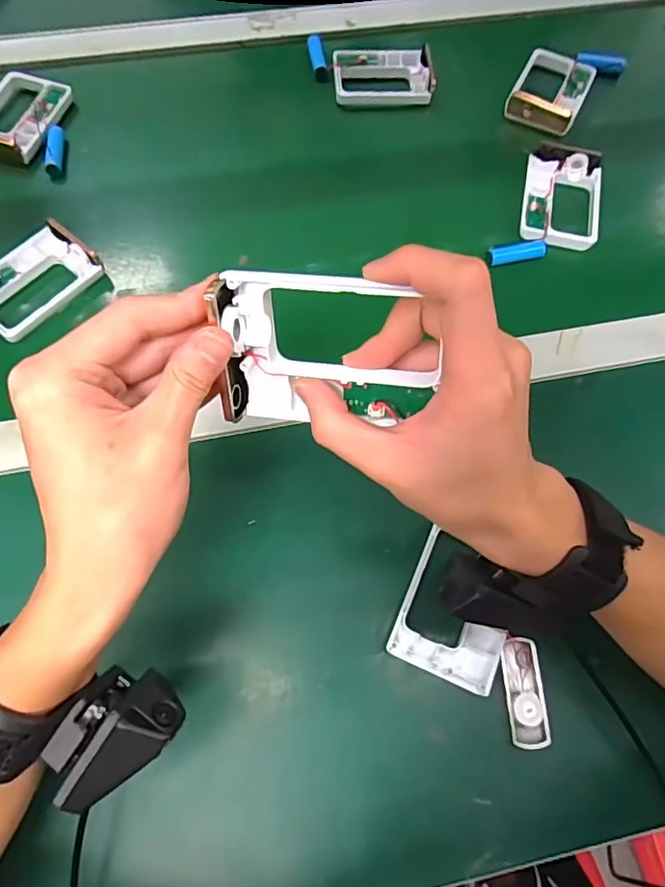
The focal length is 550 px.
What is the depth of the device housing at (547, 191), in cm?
50.0
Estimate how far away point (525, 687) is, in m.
0.34
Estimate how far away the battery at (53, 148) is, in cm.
51.2
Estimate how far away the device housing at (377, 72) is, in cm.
56.1
